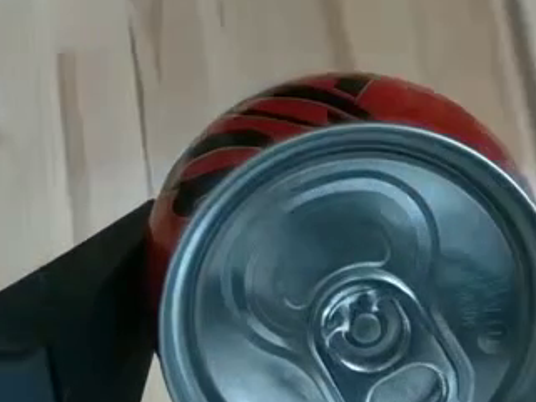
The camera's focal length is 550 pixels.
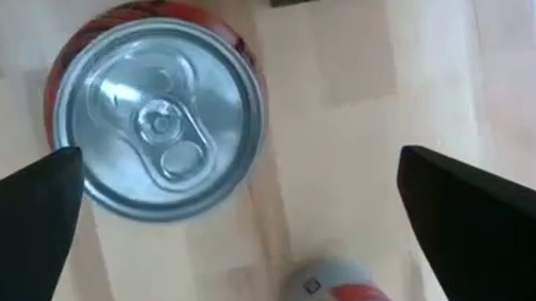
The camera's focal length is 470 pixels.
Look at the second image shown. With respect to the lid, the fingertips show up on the right side of the frame.
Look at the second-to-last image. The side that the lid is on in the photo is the right.
